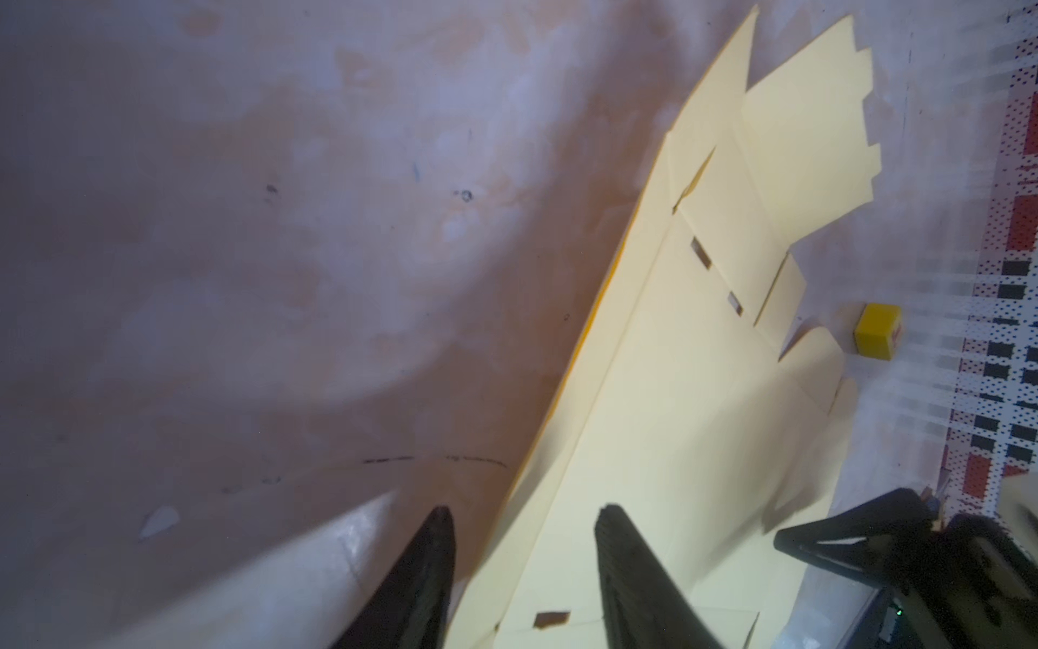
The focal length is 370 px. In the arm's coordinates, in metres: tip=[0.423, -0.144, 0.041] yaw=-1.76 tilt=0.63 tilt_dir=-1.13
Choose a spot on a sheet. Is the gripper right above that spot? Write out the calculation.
Sheet: pixel (674, 365)
Spot straight below the gripper: (476, 477)
Gap right in the picture ~ 0.078 m
Gap up in the picture ~ 0.028 m
Picture right, in the arm's axes = (cos(yaw), sin(yaw)) = (cos(-1.76), sin(-1.76)) = (-0.188, -0.982)
Picture up, in the arm's axes = (-sin(yaw), cos(yaw)) = (0.982, -0.188)
Move = gap right * picture right + gap up * picture up = 0.078 * (-0.188, -0.982) + 0.028 * (0.982, -0.188) = (0.013, -0.082) m
Target = tip + move = (0.423, -0.144) + (0.013, -0.082) = (0.436, -0.226) m
Distance to move = sqrt(0.013**2 + (-0.082)**2) = 0.083 m
Lined up (within 0.02 m)? 0.083 >= 0.02, so no
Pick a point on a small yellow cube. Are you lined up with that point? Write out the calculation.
Small yellow cube: pixel (876, 329)
Spot straight below the gripper: (476, 477)
Gap right in the picture ~ 0.312 m
Gap up in the picture ~ 0.025 m
Picture right, in the arm's axes = (cos(yaw), sin(yaw)) = (cos(-1.76), sin(-1.76)) = (-0.188, -0.982)
Picture up, in the arm's axes = (-sin(yaw), cos(yaw)) = (0.982, -0.188)
Move = gap right * picture right + gap up * picture up = 0.312 * (-0.188, -0.982) + 0.025 * (0.982, -0.188) = (-0.034, -0.311) m
Target = tip + move = (0.423, -0.144) + (-0.034, -0.311) = (0.389, -0.455) m
Distance to move = sqrt((-0.034)**2 + (-0.311)**2) = 0.313 m
Lined up (within 0.02 m)? 0.313 >= 0.02, so no
